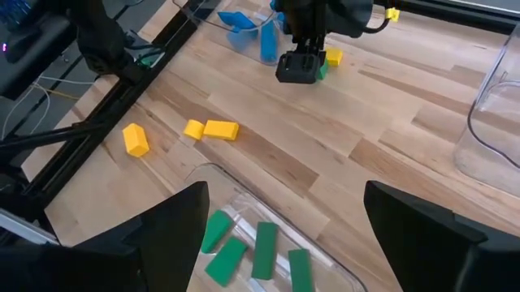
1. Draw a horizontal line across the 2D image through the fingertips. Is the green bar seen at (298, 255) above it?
Nope.
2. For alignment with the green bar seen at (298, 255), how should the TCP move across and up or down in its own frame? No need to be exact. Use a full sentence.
The sideways and vertical offset from the gripper's axis to the green bar seen at (298, 255) is 3 cm right and 21 cm down.
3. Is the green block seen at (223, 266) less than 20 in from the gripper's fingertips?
Yep.
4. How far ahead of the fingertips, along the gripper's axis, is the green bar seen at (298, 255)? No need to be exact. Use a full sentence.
The approach-axis offset between the TCP and the green bar seen at (298, 255) is 19 cm.
